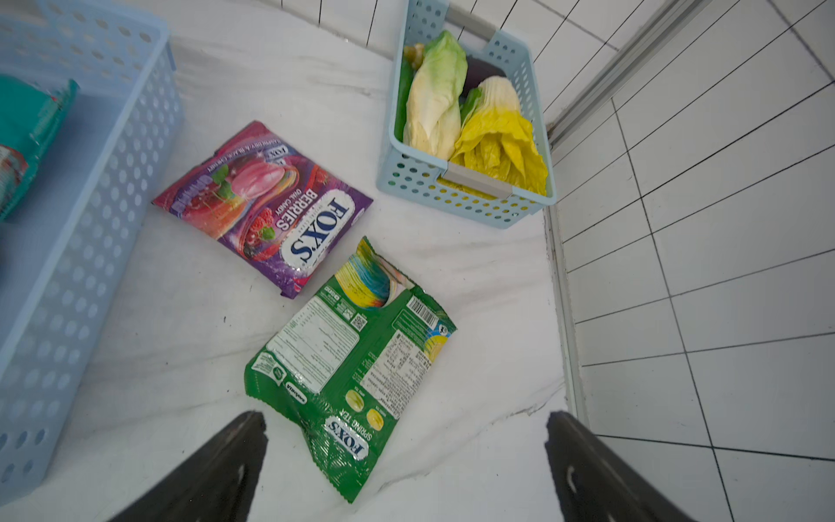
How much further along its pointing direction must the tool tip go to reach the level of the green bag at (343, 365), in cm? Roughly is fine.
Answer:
13 cm
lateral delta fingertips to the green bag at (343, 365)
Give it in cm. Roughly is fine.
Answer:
6 cm to the left
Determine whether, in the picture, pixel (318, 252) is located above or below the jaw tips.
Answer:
above
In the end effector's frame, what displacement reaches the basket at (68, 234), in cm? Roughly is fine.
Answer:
20 cm to the left; 2 cm up; 9 cm forward
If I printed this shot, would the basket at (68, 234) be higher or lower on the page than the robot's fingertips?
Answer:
higher
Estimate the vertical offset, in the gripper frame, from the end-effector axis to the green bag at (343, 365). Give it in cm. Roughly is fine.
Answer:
10 cm down
